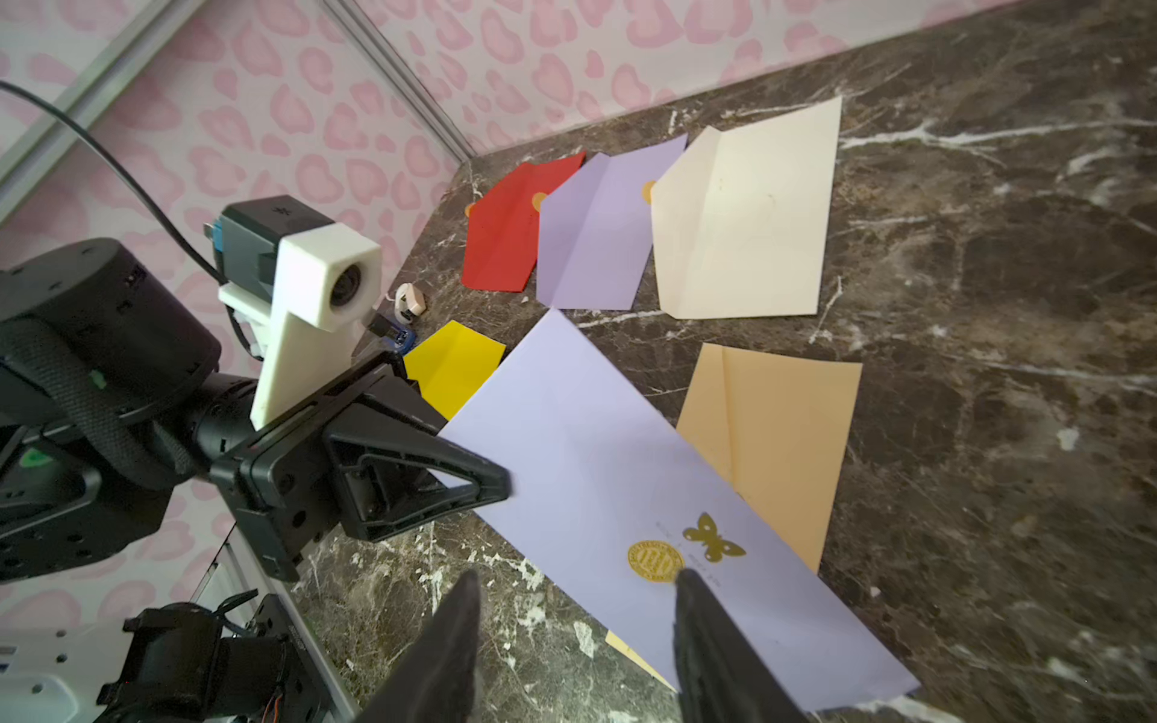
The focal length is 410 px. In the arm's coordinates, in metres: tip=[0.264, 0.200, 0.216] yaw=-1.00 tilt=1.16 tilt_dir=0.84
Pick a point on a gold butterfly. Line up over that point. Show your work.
Gold butterfly: pixel (705, 535)
Going straight down, the gripper lands at: (757, 643)
Gap right in the image ≈ 0.009 m, ignoring height (the point only appears left of the landing spot because of the viewpoint)
Gap up in the image ≈ 0.030 m
Image right, in the arm's axes = (cos(yaw), sin(yaw)) = (cos(-1.00), sin(-1.00)) = (0.540, -0.841)
Image up, in the arm's axes = (-sin(yaw), cos(yaw)) = (0.841, 0.540)
Move = gap right · image right + gap up · image up = 0.009 · (0.540, -0.841) + 0.030 · (0.841, 0.540) = (0.030, 0.009) m
Target = tip + move = (0.264, 0.200) + (0.030, 0.009) = (0.294, 0.209) m
Length of the move = √(0.030² + 0.009²) = 0.031 m
Lined up before moving (within 0.02 m)? 0.031 ≥ 0.02, so no
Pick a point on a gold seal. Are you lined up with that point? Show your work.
Gold seal: pixel (657, 561)
Going straight down, the gripper lands at: (757, 643)
Gap right in the image ≈ -0.015 m
Gap up in the image ≈ 0.024 m
Image right, in the arm's axes = (cos(yaw), sin(yaw)) = (cos(-1.00), sin(-1.00)) = (0.540, -0.841)
Image up, in the arm's axes = (-sin(yaw), cos(yaw)) = (0.841, 0.540)
Move = gap right · image right + gap up · image up = -0.015 · (0.540, -0.841) + 0.024 · (0.841, 0.540) = (0.012, 0.026) m
Target = tip + move = (0.264, 0.200) + (0.012, 0.026) = (0.276, 0.226) m
Length of the move = √(0.012² + 0.026²) = 0.029 m
Lined up (within 0.02 m)? 0.029 ≥ 0.02, so no
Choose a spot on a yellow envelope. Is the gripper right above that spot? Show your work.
Yellow envelope: pixel (765, 417)
Going straight down, the gripper lands at: (757, 643)
Gap right in the image ≈ 0.037 m
Gap up in the image ≈ 0.124 m
Image right, in the arm's axes = (cos(yaw), sin(yaw)) = (cos(-1.00), sin(-1.00)) = (0.540, -0.841)
Image up, in the arm's axes = (-sin(yaw), cos(yaw)) = (0.841, 0.540)
Move = gap right · image right + gap up · image up = 0.037 · (0.540, -0.841) + 0.124 · (0.841, 0.540) = (0.124, 0.036) m
Target = tip + move = (0.264, 0.200) + (0.124, 0.036) = (0.388, 0.236) m
Length of the move = √(0.124² + 0.036²) = 0.129 m
Lined up (within 0.02 m)? 0.129 ≥ 0.02, so no
